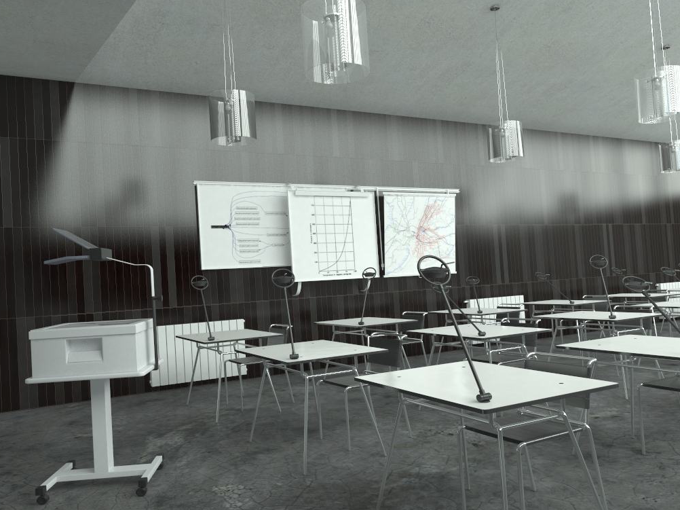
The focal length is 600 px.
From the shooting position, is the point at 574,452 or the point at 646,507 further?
the point at 574,452

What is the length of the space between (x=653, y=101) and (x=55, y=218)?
5487 mm

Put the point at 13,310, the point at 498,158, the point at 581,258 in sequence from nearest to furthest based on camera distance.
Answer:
the point at 13,310 → the point at 498,158 → the point at 581,258

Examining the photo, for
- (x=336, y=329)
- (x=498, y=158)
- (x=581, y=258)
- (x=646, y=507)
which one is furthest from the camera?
(x=581, y=258)

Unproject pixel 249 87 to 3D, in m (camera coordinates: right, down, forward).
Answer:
(-1.04, -1.92, 6.90)

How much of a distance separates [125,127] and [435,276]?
506cm

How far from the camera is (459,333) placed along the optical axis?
227 centimetres

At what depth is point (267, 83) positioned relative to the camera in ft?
22.6

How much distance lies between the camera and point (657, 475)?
10.4ft

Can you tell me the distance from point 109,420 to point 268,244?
12.3ft

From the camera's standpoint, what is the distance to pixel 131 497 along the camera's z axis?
3.26 metres

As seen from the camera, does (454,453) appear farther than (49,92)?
No

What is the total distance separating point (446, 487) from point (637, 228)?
29.0 ft

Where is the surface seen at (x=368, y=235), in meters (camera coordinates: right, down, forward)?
(0.36, -0.24, 7.52)

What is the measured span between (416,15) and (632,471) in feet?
15.8

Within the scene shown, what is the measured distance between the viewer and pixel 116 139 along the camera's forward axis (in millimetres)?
6345

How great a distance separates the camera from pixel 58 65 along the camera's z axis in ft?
17.7

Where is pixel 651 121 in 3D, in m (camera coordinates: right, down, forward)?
(2.56, -1.10, 4.97)

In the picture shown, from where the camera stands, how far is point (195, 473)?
3603 mm

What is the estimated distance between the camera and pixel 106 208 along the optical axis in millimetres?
6233

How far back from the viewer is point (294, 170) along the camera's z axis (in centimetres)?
734

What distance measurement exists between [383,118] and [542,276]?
9.52 ft

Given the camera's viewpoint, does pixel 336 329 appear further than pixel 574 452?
Yes
